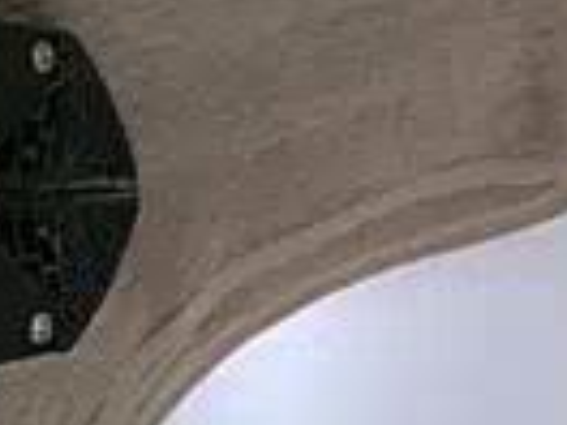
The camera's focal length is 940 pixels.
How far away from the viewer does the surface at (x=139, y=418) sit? The surface at (x=139, y=418) has a depth from the camera of 0.253 m.
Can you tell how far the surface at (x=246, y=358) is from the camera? From where the picture was taken, the surface at (x=246, y=358) is about 0.288 m away.
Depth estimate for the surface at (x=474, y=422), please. Measured from the camera, the surface at (x=474, y=422) is 0.372 m away.
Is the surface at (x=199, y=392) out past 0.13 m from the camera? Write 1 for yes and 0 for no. 1
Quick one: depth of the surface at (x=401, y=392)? The camera sees the surface at (x=401, y=392) at a depth of 0.341 m.
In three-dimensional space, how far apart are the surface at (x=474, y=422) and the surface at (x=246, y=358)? The vector from the surface at (x=474, y=422) to the surface at (x=246, y=358) has a length of 0.128 m.
